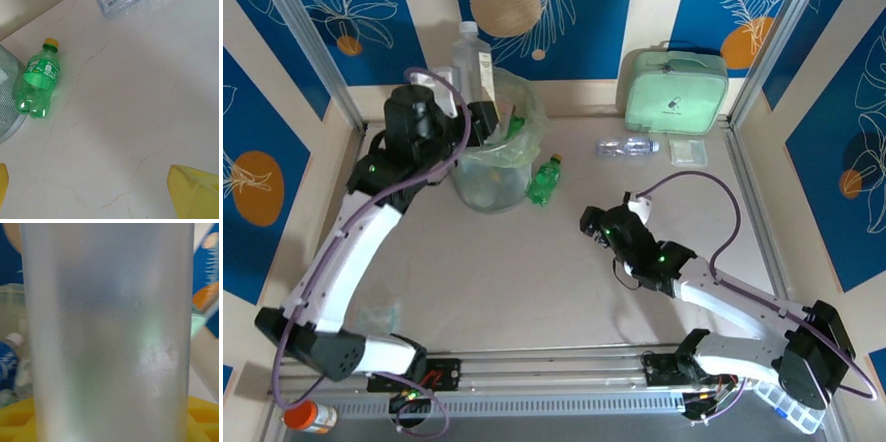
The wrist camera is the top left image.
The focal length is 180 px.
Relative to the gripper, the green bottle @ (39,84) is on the left.
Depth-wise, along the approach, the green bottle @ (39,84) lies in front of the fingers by 23 centimetres.
